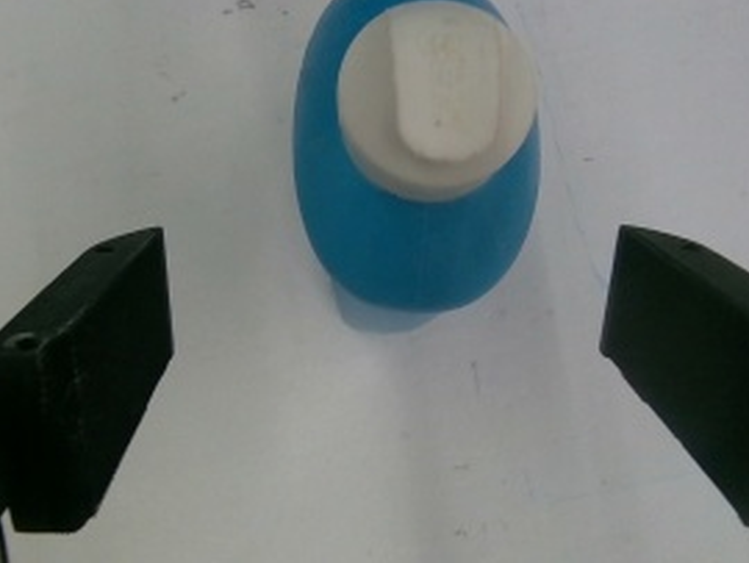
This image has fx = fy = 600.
> How wide does the broad off-white cap measure? No need to be exact.
0.03 m
> What is the direct line distance between the broad off-white cap at 436,84 and the blue bottle at 417,189? No need to be exact.
0.02 m
